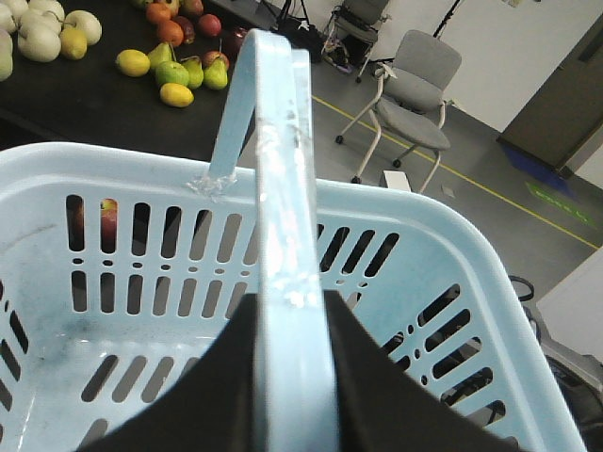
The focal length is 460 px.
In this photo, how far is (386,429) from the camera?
0.06m

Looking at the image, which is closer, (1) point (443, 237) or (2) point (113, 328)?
(1) point (443, 237)

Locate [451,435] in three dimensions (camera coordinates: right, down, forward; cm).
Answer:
(2.1, 3.0, 6.1)

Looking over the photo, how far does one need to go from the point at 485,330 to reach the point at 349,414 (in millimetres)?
217

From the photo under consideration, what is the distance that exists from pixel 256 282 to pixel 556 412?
0.560 ft

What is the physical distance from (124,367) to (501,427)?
23.6cm

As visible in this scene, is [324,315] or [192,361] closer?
[324,315]

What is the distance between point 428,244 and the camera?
292 millimetres

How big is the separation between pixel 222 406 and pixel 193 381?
0.01 m

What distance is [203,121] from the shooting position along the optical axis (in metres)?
1.15

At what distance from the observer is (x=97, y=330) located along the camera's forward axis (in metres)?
0.33

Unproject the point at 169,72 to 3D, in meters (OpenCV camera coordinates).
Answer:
(-0.294, -0.329, 1.135)

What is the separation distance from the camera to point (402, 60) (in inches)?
118.73

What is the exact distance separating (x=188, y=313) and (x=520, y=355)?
8.61 inches

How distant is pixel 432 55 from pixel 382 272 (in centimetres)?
301.5

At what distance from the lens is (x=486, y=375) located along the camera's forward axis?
25.0 cm

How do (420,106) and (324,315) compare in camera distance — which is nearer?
(324,315)

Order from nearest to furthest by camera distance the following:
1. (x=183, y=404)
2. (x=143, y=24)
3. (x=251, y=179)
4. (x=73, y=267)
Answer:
(x=183, y=404), (x=251, y=179), (x=73, y=267), (x=143, y=24)

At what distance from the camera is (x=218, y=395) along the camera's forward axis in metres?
0.07

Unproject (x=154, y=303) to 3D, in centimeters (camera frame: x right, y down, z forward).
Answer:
(-10.2, 7.3, 35.1)

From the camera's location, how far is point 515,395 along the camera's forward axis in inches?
9.08

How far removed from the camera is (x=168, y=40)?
4.458 feet

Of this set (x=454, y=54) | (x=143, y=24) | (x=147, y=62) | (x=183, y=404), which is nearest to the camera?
(x=183, y=404)
